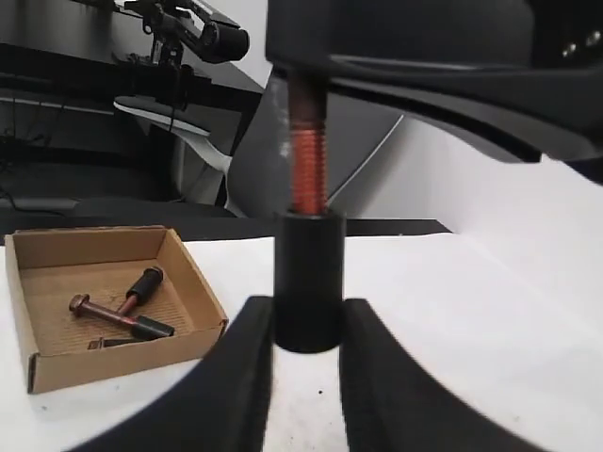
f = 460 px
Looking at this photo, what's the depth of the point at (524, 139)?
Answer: 10.8 centimeters.
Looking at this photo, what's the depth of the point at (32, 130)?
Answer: 221.2 centimeters.
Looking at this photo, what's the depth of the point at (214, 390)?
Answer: 7.4 centimeters.
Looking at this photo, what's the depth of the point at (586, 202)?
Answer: 71.5 centimeters.
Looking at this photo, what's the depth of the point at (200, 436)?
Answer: 6.1 centimeters.
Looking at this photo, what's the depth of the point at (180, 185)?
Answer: 206.7 centimeters.
